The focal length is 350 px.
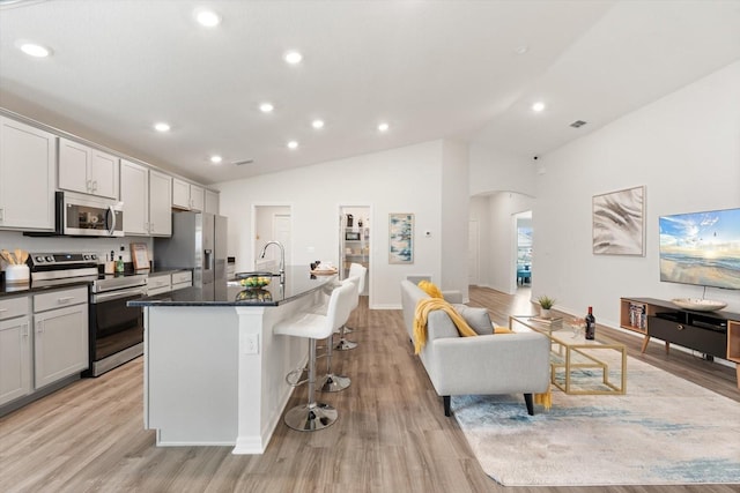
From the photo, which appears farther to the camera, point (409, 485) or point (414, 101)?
point (414, 101)

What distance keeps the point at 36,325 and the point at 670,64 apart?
6632 mm

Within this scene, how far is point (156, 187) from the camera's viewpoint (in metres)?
4.72

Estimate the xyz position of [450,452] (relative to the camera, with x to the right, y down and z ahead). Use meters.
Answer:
(0.50, 1.28, 2.16)

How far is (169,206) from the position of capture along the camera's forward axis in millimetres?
5016

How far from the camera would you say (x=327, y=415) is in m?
2.55

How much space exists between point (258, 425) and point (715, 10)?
5.02m

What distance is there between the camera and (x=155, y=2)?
2.07 meters

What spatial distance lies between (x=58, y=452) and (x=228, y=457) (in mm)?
1061

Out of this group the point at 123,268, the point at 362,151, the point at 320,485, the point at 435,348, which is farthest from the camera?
the point at 362,151

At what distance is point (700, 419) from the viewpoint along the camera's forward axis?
8.38 ft

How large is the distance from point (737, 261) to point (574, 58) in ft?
9.07

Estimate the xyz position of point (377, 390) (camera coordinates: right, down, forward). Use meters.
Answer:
(0.07, 1.27, 3.04)

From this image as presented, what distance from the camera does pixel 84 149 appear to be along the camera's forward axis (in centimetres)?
349

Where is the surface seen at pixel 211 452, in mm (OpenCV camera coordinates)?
(-982, 1271, 2139)

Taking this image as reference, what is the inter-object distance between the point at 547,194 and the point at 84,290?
757 cm

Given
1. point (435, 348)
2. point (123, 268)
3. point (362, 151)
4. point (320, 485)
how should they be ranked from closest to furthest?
1. point (320, 485)
2. point (435, 348)
3. point (123, 268)
4. point (362, 151)

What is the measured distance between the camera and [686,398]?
2.89 metres

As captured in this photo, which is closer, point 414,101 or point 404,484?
point 404,484

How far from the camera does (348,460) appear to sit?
2.07m

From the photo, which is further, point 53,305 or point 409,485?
point 53,305

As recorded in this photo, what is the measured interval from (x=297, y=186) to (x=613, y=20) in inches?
208

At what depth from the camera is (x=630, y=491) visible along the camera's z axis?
5.97ft
